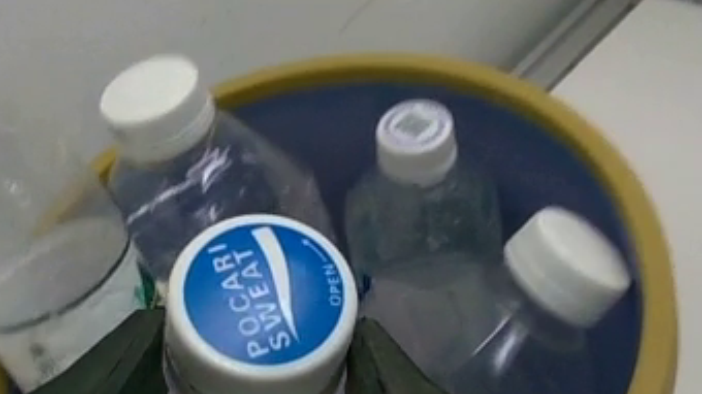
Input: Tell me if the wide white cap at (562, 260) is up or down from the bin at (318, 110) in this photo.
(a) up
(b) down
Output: b
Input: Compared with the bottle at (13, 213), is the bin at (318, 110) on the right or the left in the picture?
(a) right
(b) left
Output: a
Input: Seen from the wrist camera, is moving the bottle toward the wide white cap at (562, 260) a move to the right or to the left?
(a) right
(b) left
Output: a
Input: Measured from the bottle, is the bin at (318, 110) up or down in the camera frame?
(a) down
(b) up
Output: b
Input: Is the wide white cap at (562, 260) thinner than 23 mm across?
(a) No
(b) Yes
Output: a
